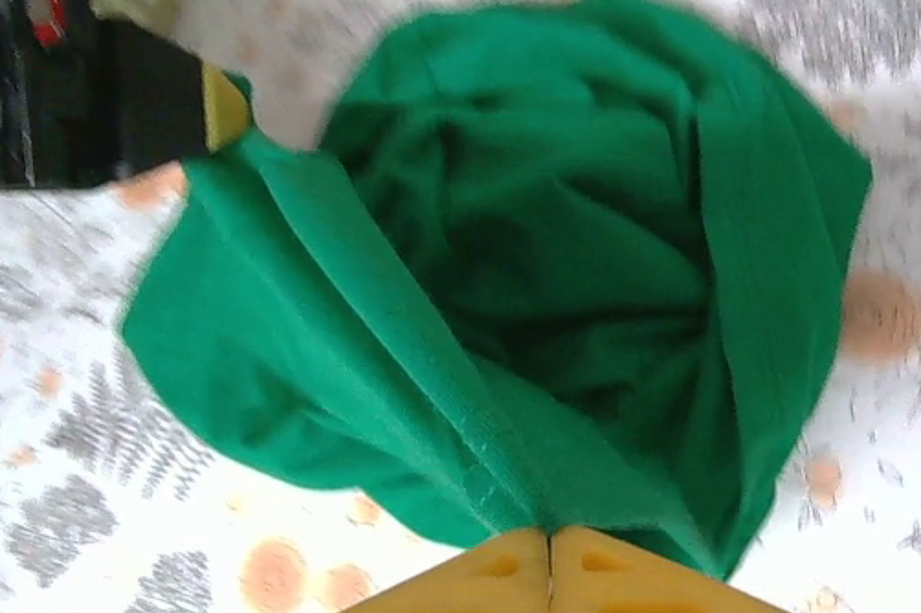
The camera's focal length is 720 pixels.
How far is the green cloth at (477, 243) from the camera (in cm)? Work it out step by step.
Actual size ≈ 25.0 cm
Edge pixels: (233, 145), (822, 381)
Apparent size = √((822 - 233)² + (381 - 145)²) = 635 px
Distance from the camera = focal length × actual size / apparent size = 720 × 25.0 / 635 = 28.3 cm
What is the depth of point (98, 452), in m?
0.388
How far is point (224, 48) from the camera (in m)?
0.438
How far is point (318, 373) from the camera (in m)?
0.300
